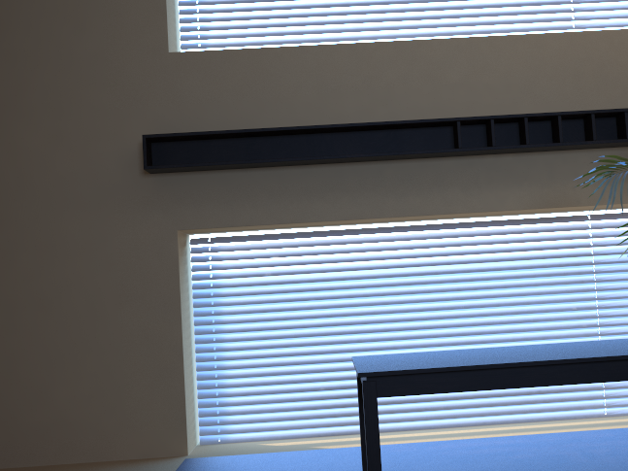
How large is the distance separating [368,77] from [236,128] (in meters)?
0.91

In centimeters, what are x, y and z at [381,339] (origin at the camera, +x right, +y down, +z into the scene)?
(46, 69, 575)

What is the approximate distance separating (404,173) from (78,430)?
8.47 ft

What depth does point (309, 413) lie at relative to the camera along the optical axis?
18.8 feet

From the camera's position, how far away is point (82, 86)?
5526mm

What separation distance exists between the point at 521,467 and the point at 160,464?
212cm

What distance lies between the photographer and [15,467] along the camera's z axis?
5387mm

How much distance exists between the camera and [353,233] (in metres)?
5.79

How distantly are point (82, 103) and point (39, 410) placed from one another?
6.33 feet

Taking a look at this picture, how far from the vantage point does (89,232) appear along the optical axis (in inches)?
215

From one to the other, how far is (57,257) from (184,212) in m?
0.84

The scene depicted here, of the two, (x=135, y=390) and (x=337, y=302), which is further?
(x=337, y=302)

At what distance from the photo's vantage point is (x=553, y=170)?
215 inches

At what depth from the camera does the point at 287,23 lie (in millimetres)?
5892

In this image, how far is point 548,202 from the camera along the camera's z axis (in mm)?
5437

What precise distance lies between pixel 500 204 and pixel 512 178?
0.19 meters

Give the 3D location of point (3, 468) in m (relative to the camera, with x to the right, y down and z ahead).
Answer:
(-1.90, 1.43, 5.39)

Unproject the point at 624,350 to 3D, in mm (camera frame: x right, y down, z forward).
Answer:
(1443, 532, 3937)

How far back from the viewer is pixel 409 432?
18.5 feet

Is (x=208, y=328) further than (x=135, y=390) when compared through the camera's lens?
Yes
